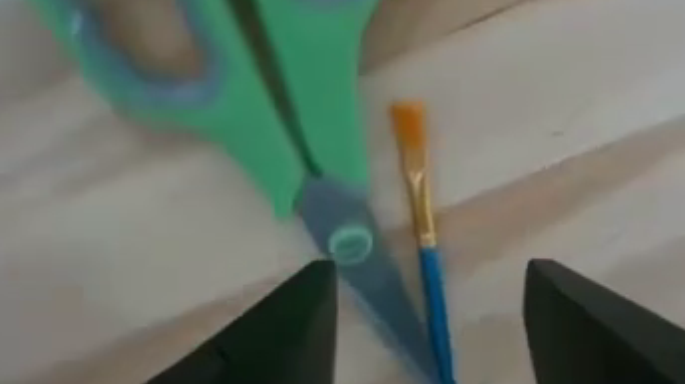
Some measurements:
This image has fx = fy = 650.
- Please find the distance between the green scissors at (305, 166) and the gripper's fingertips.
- 0.047 m from the fingertips.
